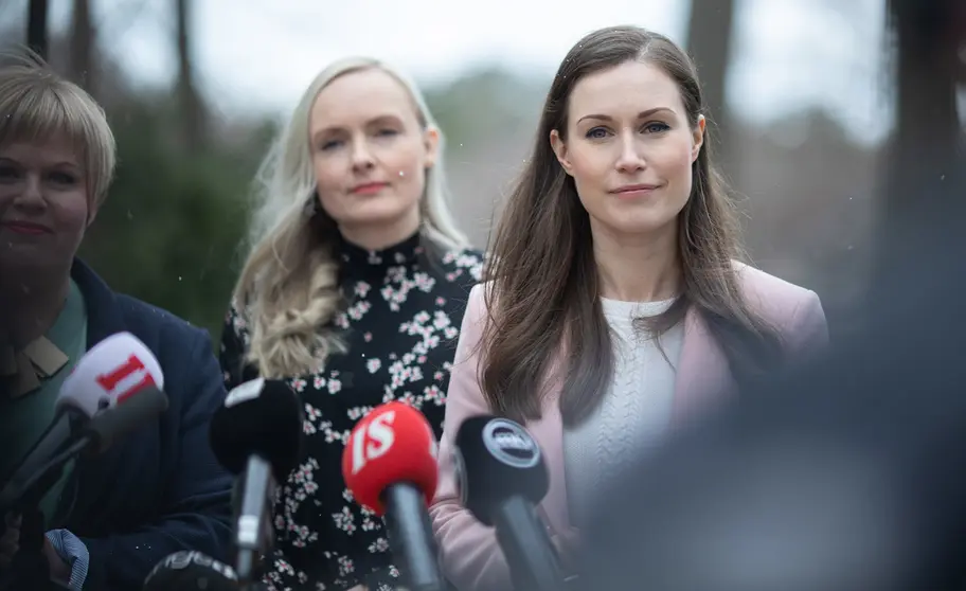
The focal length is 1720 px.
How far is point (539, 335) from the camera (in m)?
1.662
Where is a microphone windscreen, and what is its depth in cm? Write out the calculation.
Position in the image: (390, 454)
Edges: (355, 498), (423, 416)
Span in pixels = √((423 − 355)² + (498 − 416)²) = 107 px
Actual span ≈ 8.3 cm
Distance from the camera = focal length × actual span ÷ span in pixels = 1720 × 8.3 ÷ 107 = 133.4 cm
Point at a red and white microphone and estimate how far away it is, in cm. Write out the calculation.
Position in the image: (110, 374)
Edges: (57, 400), (153, 354)
Span in pixels = √((153 − 57)² + (400 − 354)²) = 106 px
Actual span ≈ 9.4 cm
Distance from the camera = focal length × actual span ÷ span in pixels = 1720 × 9.4 ÷ 106 = 152.5 cm
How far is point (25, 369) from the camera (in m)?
1.669
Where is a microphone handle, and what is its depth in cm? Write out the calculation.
Position in the image: (253, 517)
Edges: (244, 584), (261, 457)
Span in pixels = √((261 − 244)² + (584 − 457)²) = 128 px
Actual span ≈ 9.8 cm
Distance from the camera = focal length × actual span ÷ span in pixels = 1720 × 9.8 ÷ 128 = 131.7 cm
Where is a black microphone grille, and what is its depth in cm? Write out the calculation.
Position in the image: (498, 464)
Edges: (465, 421), (534, 503)
Span in pixels = √((534 − 465)² + (503 − 421)²) = 107 px
Actual span ≈ 8.4 cm
Distance from the camera = focal length × actual span ÷ span in pixels = 1720 × 8.4 ÷ 107 = 135.0 cm
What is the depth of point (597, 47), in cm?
163.2
